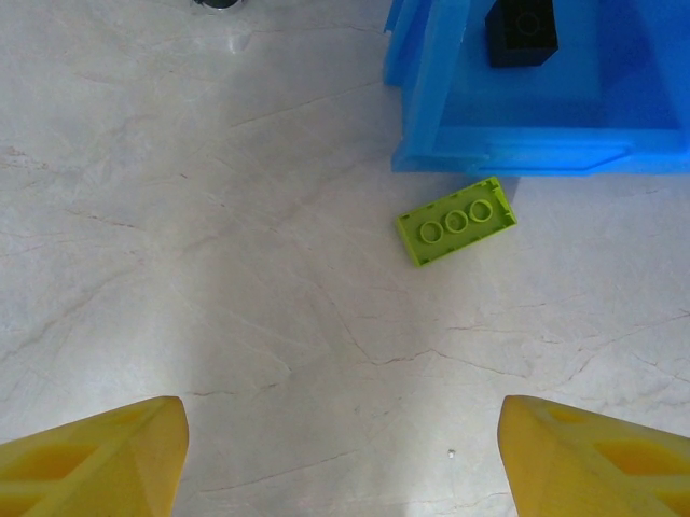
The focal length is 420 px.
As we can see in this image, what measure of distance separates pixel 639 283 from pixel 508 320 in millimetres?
89

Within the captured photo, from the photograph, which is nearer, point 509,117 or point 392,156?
point 392,156

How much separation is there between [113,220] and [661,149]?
28.9 cm

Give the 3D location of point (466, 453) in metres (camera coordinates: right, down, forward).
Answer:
(0.074, 0.113, 0.244)

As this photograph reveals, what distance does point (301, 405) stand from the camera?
239mm

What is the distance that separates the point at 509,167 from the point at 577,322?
10.7 cm

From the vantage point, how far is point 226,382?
236 mm

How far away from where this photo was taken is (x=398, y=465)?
0.24 meters

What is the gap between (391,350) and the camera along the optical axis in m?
0.24

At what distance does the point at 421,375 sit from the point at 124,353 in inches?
6.59

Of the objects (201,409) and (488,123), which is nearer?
(201,409)

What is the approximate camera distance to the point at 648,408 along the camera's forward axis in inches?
10.06

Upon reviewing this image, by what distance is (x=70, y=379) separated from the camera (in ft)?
0.75

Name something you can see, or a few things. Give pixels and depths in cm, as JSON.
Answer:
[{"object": "lime lego", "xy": [458, 221], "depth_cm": 24.4}]

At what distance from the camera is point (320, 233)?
0.807 feet

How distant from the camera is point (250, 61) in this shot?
0.25 meters

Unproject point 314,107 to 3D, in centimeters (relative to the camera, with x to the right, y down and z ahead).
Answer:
(-1.5, -9.1, 25.1)
